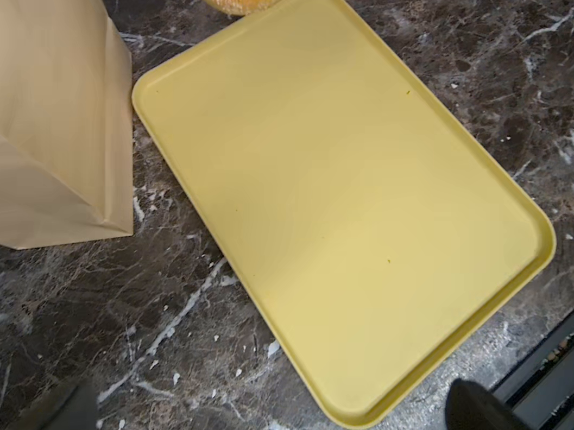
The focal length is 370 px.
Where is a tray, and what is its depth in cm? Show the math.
Pixel: (380, 236)
Edge pixels: (189, 49), (461, 342)
Apparent size = sqrt((461 - 189)**2 + (342 - 49)**2) = 400 px
Physical size ~ 39.3 cm
Distance from the camera = focal length * physical size / apparent size = 370 * 39.3 / 400 = 36.4 cm
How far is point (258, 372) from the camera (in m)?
0.324
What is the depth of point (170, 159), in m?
0.374
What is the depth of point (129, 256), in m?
0.355
